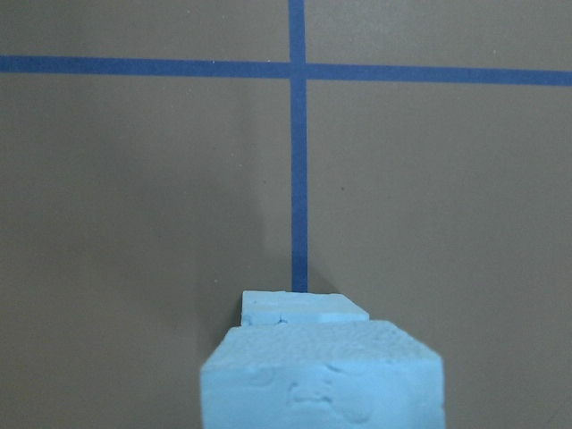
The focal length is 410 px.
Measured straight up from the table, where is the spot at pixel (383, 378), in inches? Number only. 6.1
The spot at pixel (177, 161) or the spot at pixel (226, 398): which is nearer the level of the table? spot at pixel (177, 161)
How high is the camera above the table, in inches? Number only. 9.9
